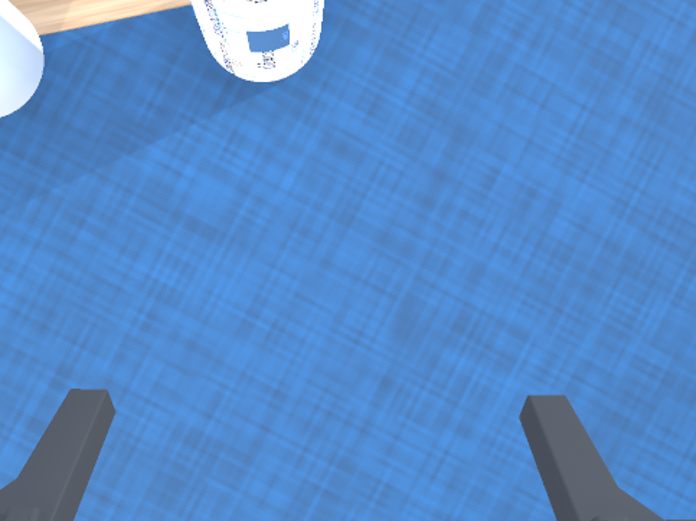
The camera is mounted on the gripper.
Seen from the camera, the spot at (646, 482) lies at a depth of 31.0 centimetres.
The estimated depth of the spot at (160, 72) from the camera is 28.5 centimetres.
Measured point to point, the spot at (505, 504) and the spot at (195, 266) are 22.7 centimetres apart.
